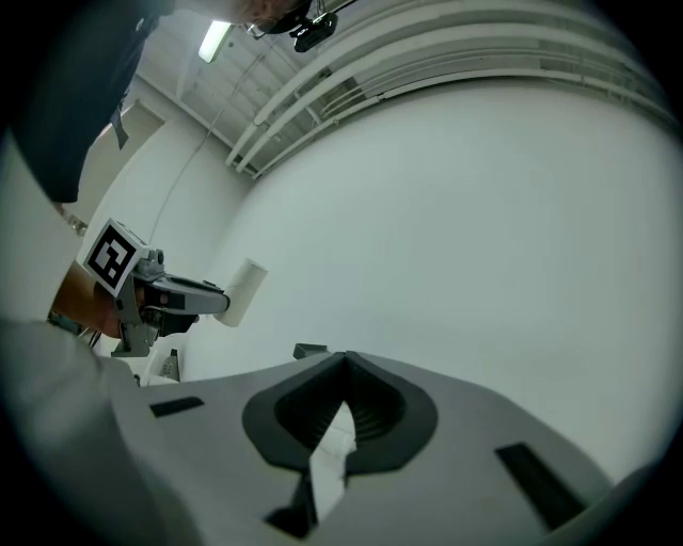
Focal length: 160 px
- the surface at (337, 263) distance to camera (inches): 17.1
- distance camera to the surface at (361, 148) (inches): 26.8
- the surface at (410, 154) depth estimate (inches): 18.7
